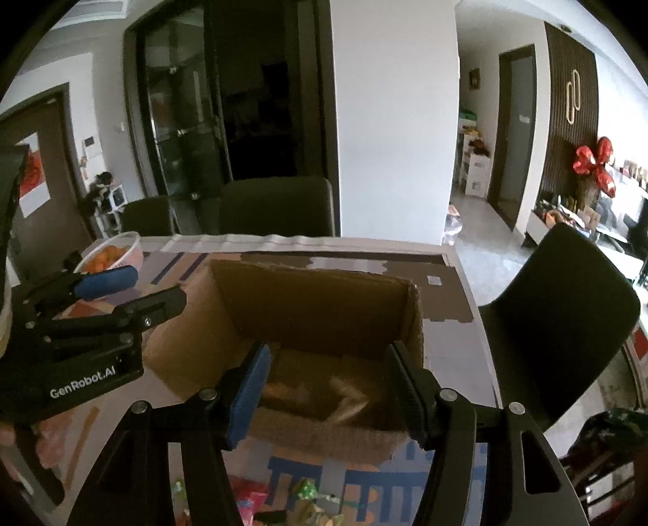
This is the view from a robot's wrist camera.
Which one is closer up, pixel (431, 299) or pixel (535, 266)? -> pixel (431, 299)
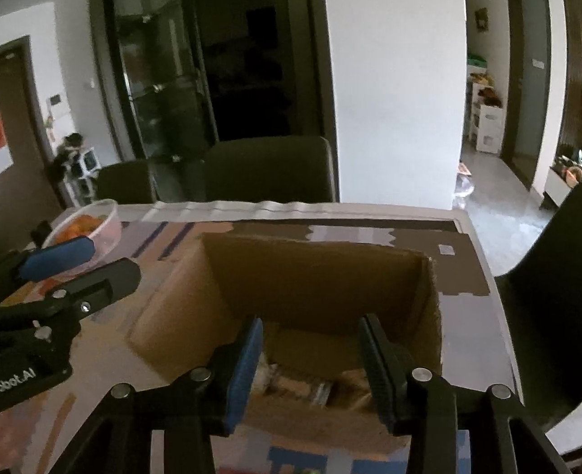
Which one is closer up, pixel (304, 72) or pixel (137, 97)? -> pixel (304, 72)
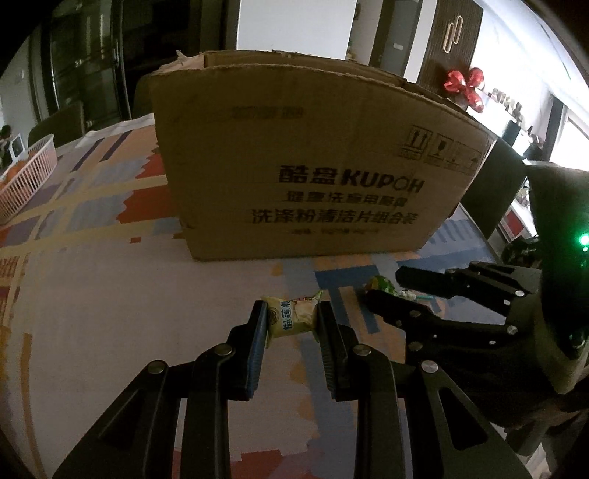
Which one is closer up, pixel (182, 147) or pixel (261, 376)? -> pixel (182, 147)
